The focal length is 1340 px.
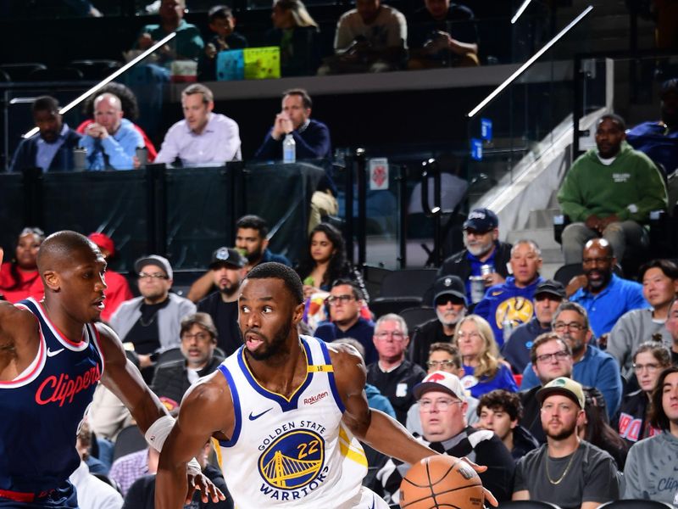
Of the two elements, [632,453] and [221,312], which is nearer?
[632,453]

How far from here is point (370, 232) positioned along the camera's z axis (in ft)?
42.1

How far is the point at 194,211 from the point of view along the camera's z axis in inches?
494

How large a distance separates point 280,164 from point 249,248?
1294 mm

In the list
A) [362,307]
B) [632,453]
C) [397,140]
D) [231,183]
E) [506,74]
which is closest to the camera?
[632,453]

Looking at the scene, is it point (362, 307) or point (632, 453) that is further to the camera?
point (362, 307)

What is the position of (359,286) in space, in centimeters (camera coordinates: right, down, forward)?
(18, 28, 1162)

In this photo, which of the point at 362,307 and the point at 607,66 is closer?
the point at 362,307

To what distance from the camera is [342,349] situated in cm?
564

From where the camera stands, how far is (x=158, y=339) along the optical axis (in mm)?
10758

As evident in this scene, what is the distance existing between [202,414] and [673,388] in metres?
3.58

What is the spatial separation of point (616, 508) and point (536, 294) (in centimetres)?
282

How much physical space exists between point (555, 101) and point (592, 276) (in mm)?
4256

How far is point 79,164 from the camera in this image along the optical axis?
1297 cm

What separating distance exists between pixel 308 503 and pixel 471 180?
8.56 metres

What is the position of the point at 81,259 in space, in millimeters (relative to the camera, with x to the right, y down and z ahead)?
(-1057, 19, 5496)

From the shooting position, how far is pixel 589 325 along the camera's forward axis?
9.84 metres

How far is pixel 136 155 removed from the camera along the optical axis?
13055 millimetres

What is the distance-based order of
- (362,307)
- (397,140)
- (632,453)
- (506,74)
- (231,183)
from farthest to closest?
(397,140), (506,74), (231,183), (362,307), (632,453)

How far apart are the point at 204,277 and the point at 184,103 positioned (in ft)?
7.44

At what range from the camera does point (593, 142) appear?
13555mm

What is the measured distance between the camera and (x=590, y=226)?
469 inches

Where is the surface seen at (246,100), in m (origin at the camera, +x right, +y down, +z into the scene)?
(-1.22, -2.03, 17.61)
